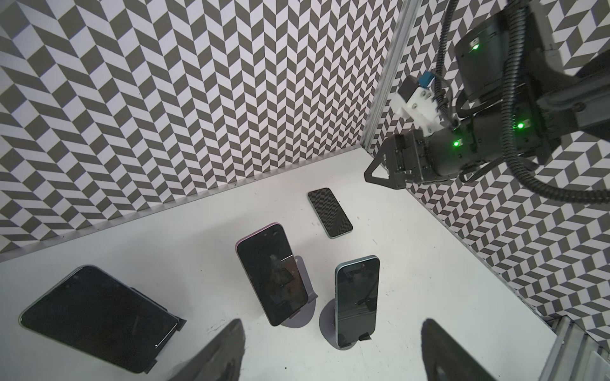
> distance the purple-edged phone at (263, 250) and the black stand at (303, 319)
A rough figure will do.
7 inches
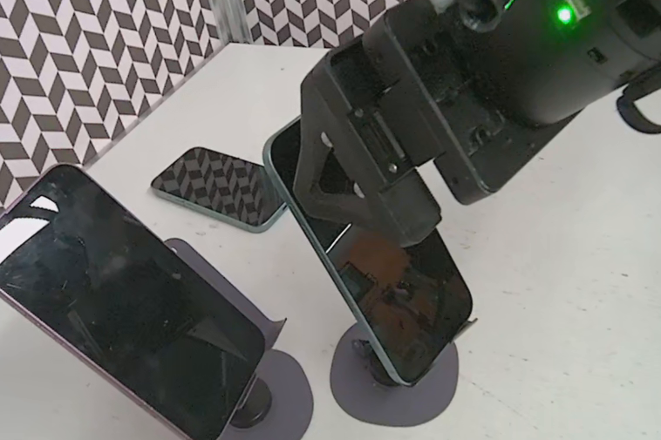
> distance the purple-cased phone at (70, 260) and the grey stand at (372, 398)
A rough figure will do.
8 inches
